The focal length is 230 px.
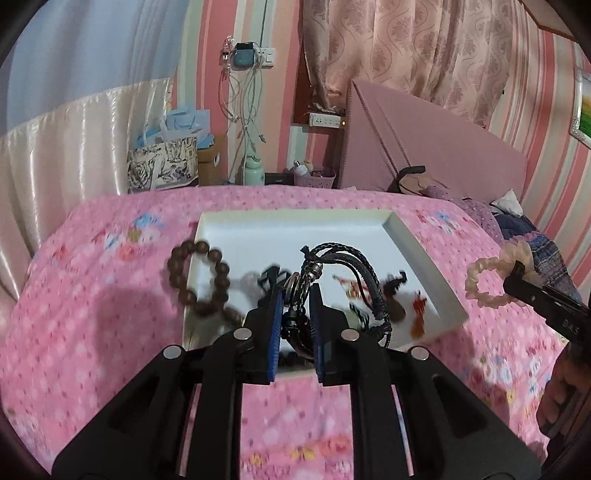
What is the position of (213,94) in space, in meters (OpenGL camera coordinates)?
(-0.356, 0.619, -0.812)

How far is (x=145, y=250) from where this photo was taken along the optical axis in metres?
0.28

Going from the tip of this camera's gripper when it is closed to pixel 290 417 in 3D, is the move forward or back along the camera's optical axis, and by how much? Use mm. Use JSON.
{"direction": "forward", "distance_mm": 26}

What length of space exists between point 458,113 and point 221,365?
159.5cm

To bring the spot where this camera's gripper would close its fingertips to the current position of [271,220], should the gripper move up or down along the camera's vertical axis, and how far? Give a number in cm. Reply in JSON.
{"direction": "up", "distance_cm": 5.9}

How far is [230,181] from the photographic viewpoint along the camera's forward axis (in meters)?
1.09

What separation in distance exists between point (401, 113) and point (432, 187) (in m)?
0.39

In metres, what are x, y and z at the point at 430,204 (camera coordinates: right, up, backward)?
(0.349, 0.080, -0.509)

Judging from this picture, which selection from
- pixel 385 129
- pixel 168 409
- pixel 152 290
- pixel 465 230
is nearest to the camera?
pixel 168 409

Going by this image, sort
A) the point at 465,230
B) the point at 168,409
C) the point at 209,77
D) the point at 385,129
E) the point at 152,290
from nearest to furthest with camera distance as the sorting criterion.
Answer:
1. the point at 168,409
2. the point at 152,290
3. the point at 465,230
4. the point at 209,77
5. the point at 385,129

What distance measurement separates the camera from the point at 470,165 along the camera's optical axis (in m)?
1.10

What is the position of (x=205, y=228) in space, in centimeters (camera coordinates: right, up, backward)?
(-13.4, 1.2, -32.6)

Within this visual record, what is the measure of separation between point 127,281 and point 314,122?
3.139 feet

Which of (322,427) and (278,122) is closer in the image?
(322,427)

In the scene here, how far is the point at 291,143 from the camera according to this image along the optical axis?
3.360ft

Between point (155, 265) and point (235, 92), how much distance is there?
871 millimetres

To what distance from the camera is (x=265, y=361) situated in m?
0.07

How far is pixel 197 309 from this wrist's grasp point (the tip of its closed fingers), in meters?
0.12

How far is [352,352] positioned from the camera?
0.07 m

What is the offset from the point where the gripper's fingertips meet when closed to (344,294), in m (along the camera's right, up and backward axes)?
(0.063, -0.039, -0.145)

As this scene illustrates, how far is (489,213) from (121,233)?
52.77 inches

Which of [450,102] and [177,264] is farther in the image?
[450,102]

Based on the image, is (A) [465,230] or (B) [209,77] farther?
(B) [209,77]

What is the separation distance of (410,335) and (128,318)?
0.34 m

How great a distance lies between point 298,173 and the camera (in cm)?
103.3

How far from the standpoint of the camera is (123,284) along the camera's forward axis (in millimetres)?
229

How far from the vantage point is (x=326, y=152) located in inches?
42.61
